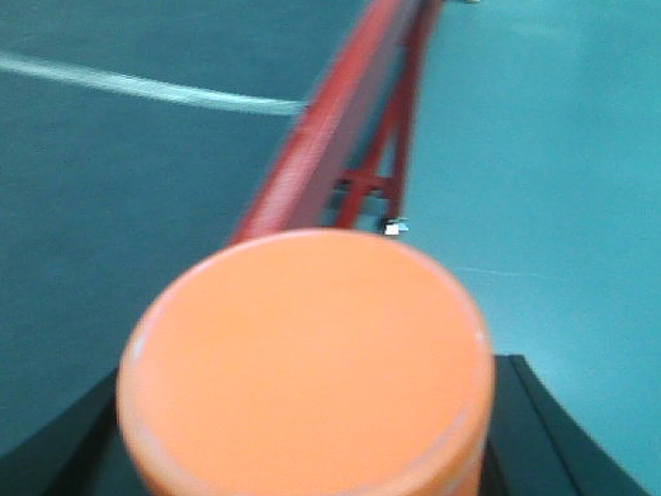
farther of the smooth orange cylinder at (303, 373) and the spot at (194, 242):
the spot at (194, 242)
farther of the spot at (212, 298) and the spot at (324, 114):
the spot at (324, 114)
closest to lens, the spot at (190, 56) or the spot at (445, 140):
the spot at (190, 56)
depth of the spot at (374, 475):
7.3 cm
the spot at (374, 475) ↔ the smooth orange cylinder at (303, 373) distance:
1.8 cm
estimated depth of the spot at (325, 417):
8.0 cm
